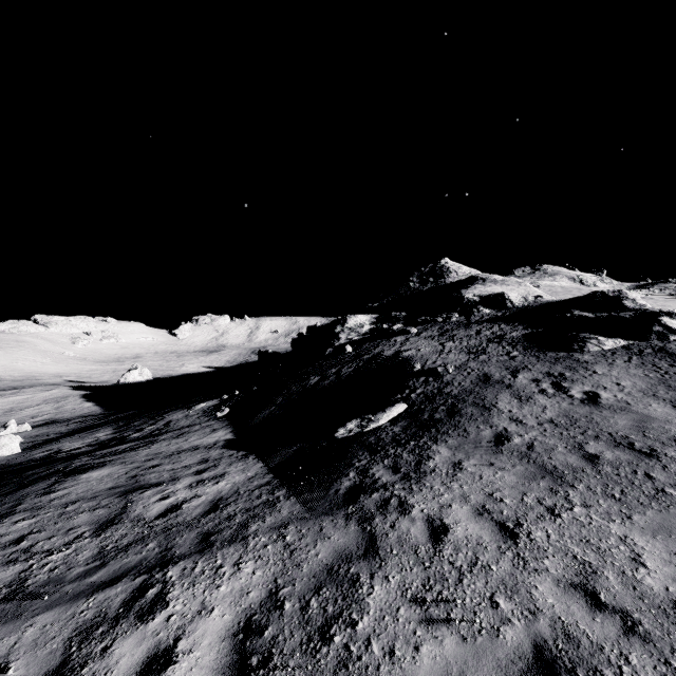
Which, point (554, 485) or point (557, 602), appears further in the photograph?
point (554, 485)

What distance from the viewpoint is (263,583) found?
4891mm

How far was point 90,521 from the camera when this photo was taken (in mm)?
7285

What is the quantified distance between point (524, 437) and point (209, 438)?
12335mm

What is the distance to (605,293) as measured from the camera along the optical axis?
74.2 feet

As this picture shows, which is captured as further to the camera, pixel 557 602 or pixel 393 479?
pixel 393 479

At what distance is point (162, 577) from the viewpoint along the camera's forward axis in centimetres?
511

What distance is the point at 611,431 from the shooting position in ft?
27.0

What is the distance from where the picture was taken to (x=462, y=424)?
10016mm

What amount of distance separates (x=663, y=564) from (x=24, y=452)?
24.8m

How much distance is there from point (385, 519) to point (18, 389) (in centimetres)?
6745

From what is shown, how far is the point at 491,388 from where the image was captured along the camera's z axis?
1258 cm

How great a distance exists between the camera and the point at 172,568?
5.27 m

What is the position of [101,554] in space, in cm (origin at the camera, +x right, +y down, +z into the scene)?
(-428, 392, 613)

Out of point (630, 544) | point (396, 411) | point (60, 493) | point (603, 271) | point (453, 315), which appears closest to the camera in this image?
point (630, 544)

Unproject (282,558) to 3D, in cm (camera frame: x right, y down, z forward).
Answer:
(-88, 348, 534)

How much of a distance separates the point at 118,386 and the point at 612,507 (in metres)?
54.4

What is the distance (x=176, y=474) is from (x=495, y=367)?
43.0ft

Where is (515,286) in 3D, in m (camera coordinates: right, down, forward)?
(17.38, -5.00, 33.00)

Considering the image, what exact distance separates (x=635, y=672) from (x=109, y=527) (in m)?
8.50

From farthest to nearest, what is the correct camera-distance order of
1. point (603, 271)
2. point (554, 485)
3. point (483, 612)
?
point (603, 271)
point (554, 485)
point (483, 612)

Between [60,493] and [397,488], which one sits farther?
[60,493]

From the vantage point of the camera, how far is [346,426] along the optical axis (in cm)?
1139
